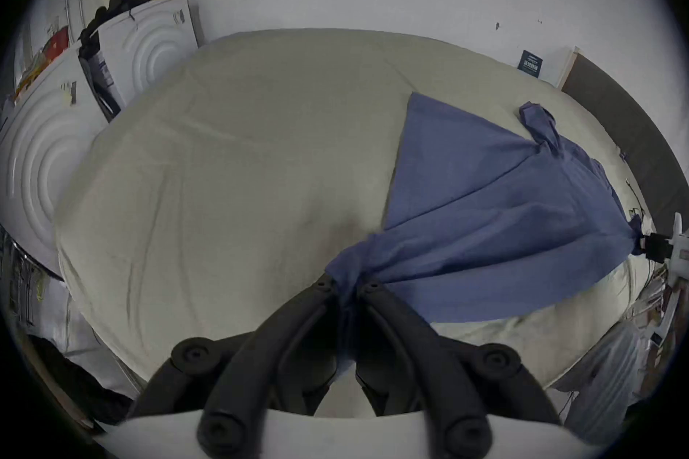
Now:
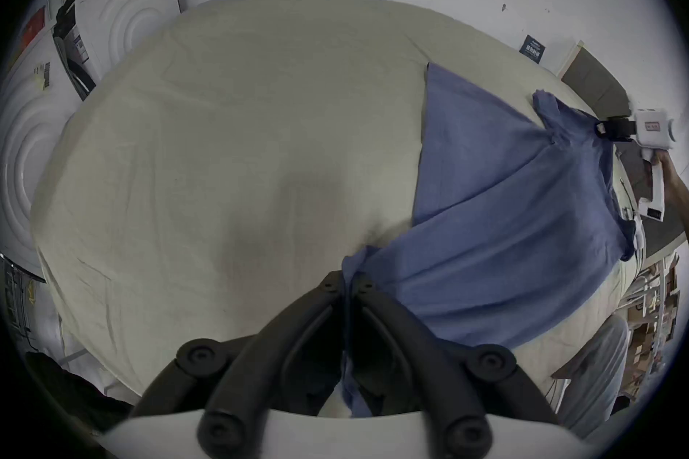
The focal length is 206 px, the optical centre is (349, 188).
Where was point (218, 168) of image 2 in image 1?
[234, 183]
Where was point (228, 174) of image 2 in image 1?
[241, 187]
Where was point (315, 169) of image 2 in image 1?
[306, 183]
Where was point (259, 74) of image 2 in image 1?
[267, 110]
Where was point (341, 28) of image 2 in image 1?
[337, 66]
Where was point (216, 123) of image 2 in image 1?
[232, 149]
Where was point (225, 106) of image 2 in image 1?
[240, 136]
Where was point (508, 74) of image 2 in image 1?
[496, 92]
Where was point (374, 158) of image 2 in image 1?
[353, 174]
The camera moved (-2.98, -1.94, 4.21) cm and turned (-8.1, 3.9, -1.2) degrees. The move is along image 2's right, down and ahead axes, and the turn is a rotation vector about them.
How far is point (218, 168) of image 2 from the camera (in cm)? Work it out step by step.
Match in image 1: (234, 183)
Lens distortion: too large to triangulate
Estimated depth ≈ 14.8 cm
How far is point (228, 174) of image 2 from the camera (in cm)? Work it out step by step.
Match in image 1: (241, 187)
Lens distortion: too large to triangulate
Estimated depth ≈ 14.7 cm
